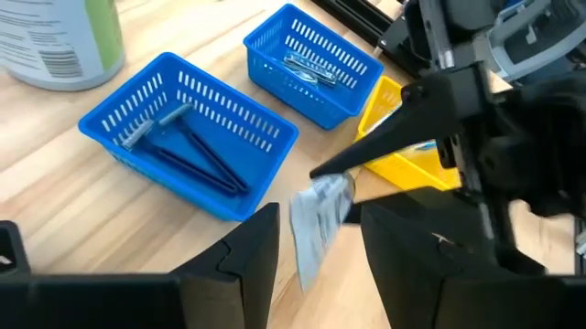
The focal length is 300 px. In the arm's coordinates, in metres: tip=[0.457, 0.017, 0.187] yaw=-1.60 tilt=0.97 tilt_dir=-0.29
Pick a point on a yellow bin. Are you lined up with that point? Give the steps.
Yellow bin: at (412, 168)
Where the gripper would land if lowered straight down: (308, 231)
Error right in the picture ≈ 0.177 m
Error up in the picture ≈ 0.137 m
Picture right, in the arm's axes = (cos(yaw), sin(yaw)) = (cos(-1.60), sin(-1.60)) = (-0.029, -1.000)
Picture up, in the arm's axes = (-sin(yaw), cos(yaw)) = (1.000, -0.029)
Move = error right × picture right + error up × picture up = 0.177 × (-0.029, -1.000) + 0.137 × (1.000, -0.029) = (0.132, -0.181) m
Target = tip + move = (0.457, 0.017) + (0.132, -0.181) = (0.589, -0.164) m
Length of the move = √(0.132² + (-0.181)²) = 0.224 m
Lined up (within 0.02 m)? 0.224 ≥ 0.02, so no
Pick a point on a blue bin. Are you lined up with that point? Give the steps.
Blue bin: at (289, 31)
Where the gripper would land if lowered straight down: (308, 231)
Error right in the picture ≈ 0.030 m (measured in the arm's xy plane; from this camera angle, the point appears left of the landing spot)
Error up in the picture ≈ 0.329 m
Picture right, in the arm's axes = (cos(yaw), sin(yaw)) = (cos(-1.60), sin(-1.60)) = (-0.029, -1.000)
Picture up, in the arm's axes = (-sin(yaw), cos(yaw)) = (1.000, -0.029)
Move = error right × picture right + error up × picture up = 0.030 × (-0.029, -1.000) + 0.329 × (1.000, -0.029) = (0.328, -0.040) m
Target = tip + move = (0.457, 0.017) + (0.328, -0.040) = (0.785, -0.023) m
Length of the move = √(0.328² + (-0.040)²) = 0.330 m
Lined up (within 0.02 m)? 0.330 ≥ 0.02, so no
